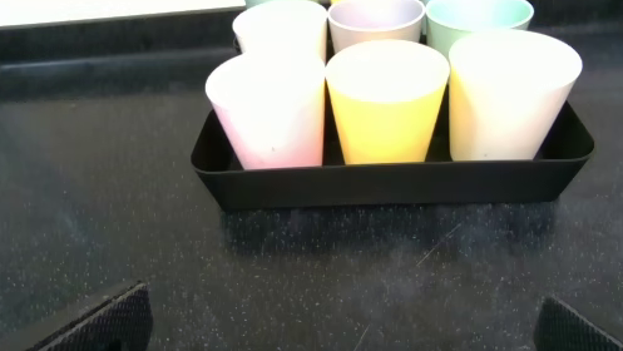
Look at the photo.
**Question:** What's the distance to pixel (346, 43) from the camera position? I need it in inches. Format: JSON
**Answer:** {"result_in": 12.7}

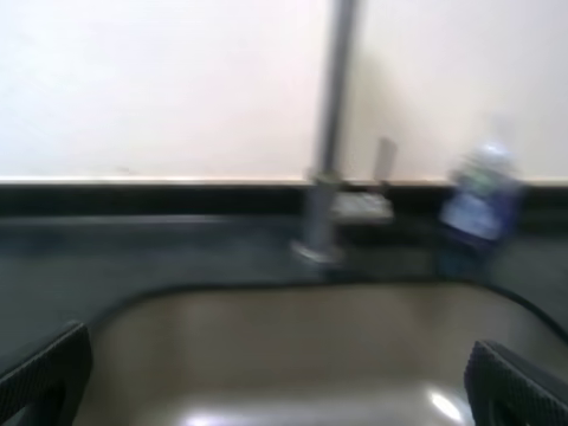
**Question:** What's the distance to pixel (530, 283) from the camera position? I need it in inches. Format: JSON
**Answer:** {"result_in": 15.7}

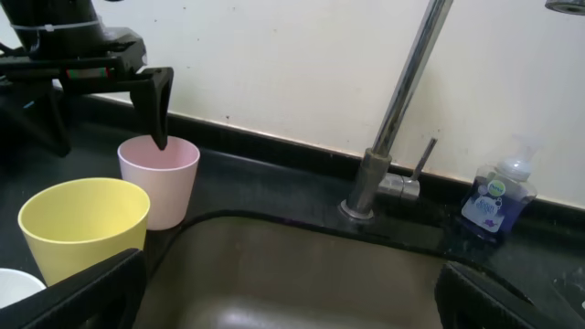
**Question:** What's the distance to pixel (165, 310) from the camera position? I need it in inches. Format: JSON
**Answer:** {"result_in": 9.8}

